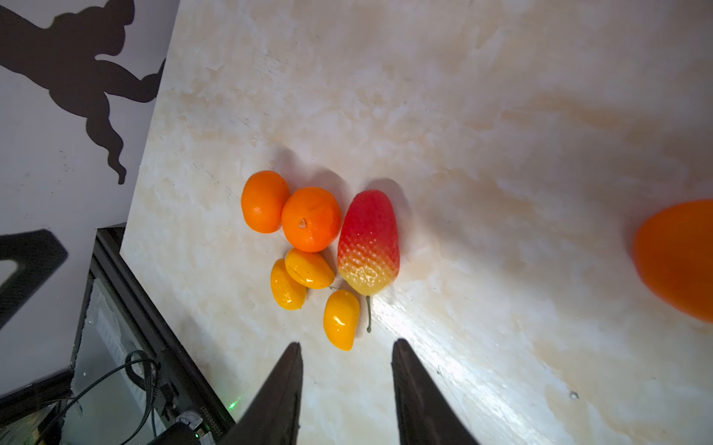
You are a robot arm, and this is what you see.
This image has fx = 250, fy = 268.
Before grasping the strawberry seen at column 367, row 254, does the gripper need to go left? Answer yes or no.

no

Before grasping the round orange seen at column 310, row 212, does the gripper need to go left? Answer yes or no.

yes

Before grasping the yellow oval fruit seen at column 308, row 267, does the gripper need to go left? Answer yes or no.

yes

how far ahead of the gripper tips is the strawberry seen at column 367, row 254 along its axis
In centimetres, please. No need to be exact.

6

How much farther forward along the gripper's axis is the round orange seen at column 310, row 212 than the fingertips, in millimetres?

84

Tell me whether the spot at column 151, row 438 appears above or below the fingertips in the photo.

below

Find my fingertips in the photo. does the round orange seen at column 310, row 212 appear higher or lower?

higher

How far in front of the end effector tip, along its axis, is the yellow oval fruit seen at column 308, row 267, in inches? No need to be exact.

3

